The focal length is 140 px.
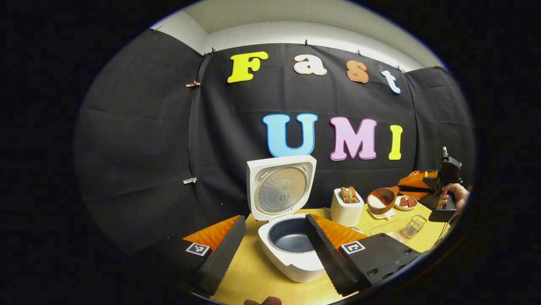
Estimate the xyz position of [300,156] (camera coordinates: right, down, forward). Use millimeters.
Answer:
(96, 10, 428)

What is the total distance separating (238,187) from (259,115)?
1.747 feet

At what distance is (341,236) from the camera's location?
0.271 feet

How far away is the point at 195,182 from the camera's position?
0.804 metres

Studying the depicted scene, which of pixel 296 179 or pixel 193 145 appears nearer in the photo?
pixel 296 179

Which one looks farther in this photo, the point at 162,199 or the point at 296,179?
the point at 162,199

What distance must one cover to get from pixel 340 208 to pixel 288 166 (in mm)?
373

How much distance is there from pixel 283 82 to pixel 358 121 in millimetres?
565

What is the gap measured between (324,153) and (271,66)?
2.475 feet

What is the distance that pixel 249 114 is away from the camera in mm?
796

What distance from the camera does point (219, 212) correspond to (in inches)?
33.69

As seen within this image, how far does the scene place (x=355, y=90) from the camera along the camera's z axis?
0.712 metres

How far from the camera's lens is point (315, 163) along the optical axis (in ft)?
1.452

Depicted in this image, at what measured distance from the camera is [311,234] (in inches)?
4.42

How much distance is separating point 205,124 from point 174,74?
483mm

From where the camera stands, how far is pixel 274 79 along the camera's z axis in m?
0.760

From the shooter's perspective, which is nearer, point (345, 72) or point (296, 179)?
point (296, 179)

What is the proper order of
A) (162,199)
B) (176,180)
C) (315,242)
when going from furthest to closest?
(176,180), (162,199), (315,242)

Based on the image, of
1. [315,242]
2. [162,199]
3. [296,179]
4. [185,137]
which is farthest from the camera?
[185,137]

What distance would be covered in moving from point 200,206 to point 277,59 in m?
1.316

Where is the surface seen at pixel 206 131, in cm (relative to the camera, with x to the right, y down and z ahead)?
(-42.8, -16.7, 81.6)

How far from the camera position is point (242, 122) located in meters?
0.806

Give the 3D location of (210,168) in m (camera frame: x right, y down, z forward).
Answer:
(-0.402, 0.111, 0.835)
